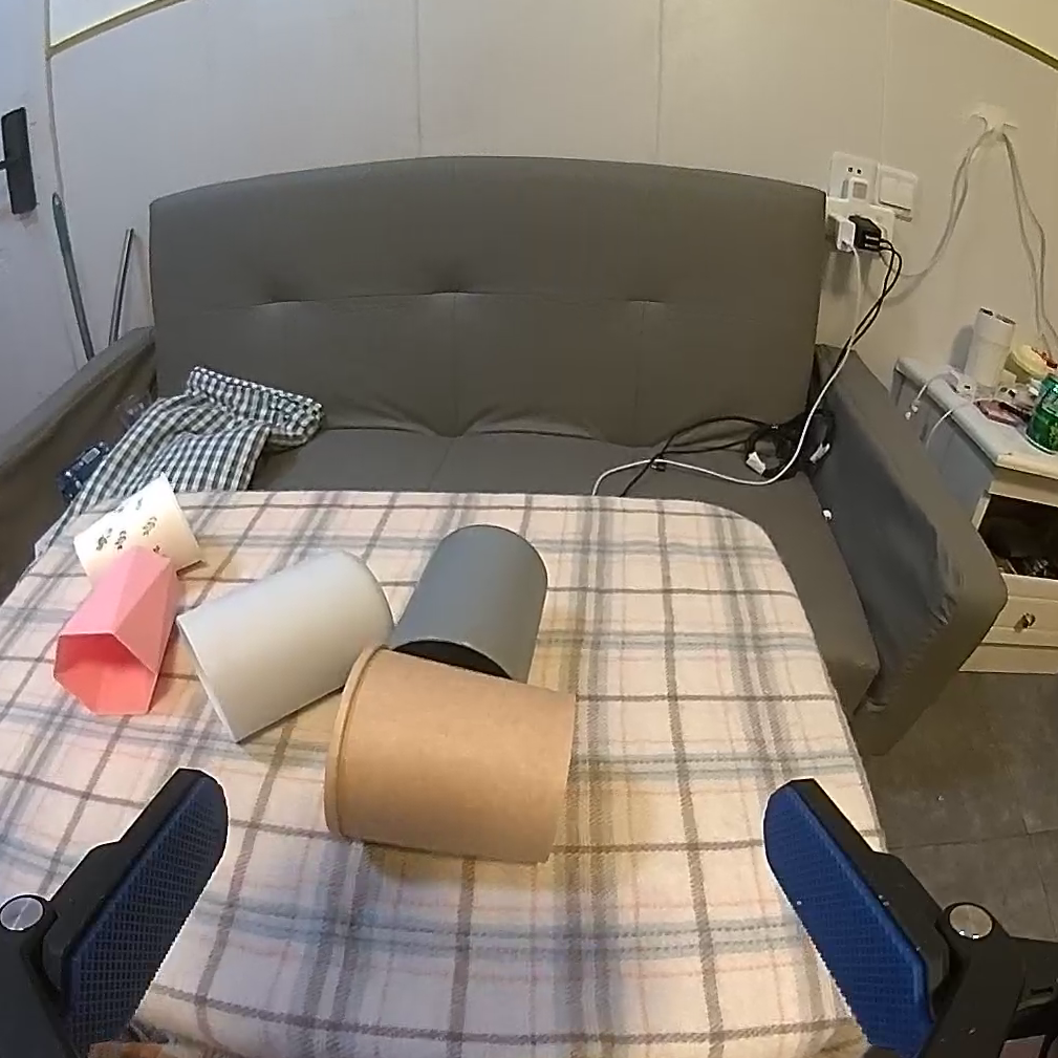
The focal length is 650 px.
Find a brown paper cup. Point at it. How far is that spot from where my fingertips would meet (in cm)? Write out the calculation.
Where the fingertips would meet: at (504, 769), depth ≈ 12.9 cm
Brown paper cup: at (444, 759), depth ≈ 23.1 cm
Ahead = object depth - fingertip depth = 23.1 - 12.9 = 10.2 cm
Right of the fingertips ≈ -2.1 cm
Down from the fingertips ≈ 2.5 cm
Straight-line distance = sqrt(ahead^2 + right^2 + down^2) = sqrt(10.2^2 + (-2.1)^2 + 2.5^2) = 10.7 cm
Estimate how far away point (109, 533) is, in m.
0.380
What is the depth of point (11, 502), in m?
0.770
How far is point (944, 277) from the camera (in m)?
0.874
